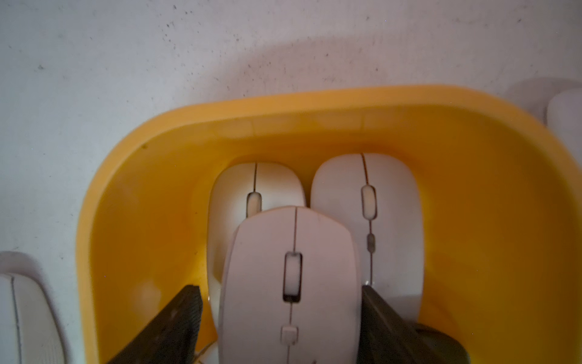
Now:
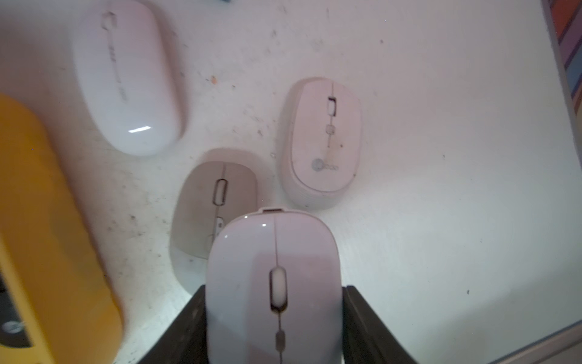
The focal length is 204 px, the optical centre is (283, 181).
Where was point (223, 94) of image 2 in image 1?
out of view
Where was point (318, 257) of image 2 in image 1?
moved
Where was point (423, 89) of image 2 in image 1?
out of view
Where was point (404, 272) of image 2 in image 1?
out of view
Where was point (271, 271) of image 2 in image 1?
moved
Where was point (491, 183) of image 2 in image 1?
out of view
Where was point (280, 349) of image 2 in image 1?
moved
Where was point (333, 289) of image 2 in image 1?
moved
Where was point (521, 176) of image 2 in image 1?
out of view
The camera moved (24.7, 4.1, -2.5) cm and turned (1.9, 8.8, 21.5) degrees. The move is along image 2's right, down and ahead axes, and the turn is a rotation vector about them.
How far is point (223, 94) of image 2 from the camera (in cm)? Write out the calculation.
Same point in image 1: out of view, so can't triangulate
Estimated depth ≈ 17.5 cm
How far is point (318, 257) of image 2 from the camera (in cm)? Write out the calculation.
Same point in image 1: it moved, so can't triangulate
Estimated depth ≈ 8.2 cm
